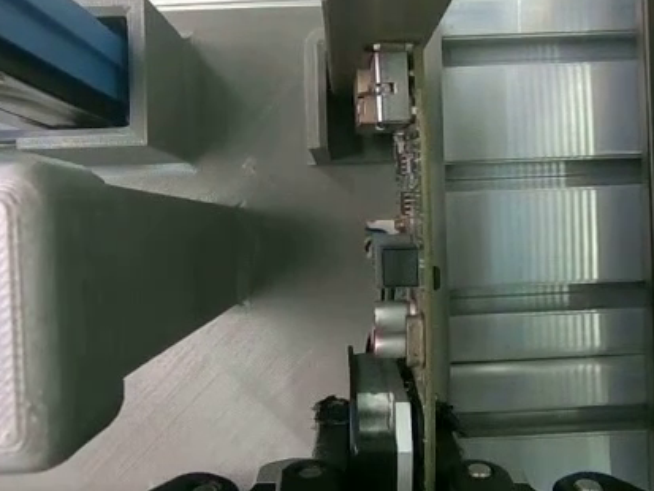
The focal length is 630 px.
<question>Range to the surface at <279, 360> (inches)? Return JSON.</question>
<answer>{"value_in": 7.7}</answer>
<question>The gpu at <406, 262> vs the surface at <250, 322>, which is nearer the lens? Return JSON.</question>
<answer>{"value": "gpu at <406, 262>"}</answer>
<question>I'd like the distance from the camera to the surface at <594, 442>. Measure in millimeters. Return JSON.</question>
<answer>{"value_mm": 197}</answer>
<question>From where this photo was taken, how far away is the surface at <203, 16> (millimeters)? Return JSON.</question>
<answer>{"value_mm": 194}</answer>
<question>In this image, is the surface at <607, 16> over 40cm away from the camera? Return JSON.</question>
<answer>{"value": false}</answer>
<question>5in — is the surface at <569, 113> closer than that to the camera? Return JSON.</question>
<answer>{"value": false}</answer>
